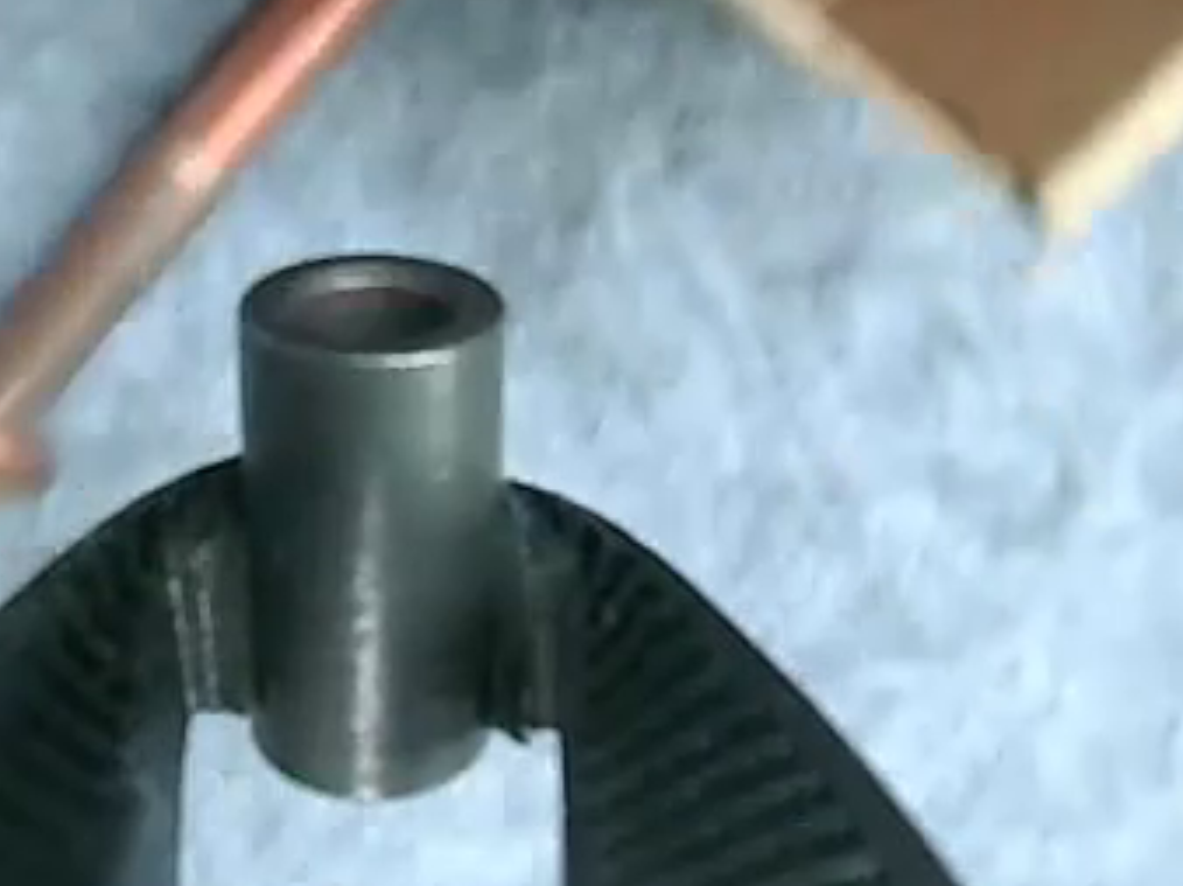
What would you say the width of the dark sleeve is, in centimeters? about 1.9 cm
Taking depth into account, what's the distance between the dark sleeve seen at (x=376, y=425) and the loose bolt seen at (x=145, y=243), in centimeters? about 5.6 cm
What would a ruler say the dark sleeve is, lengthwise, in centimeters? about 3.9 cm
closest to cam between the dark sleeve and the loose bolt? the dark sleeve
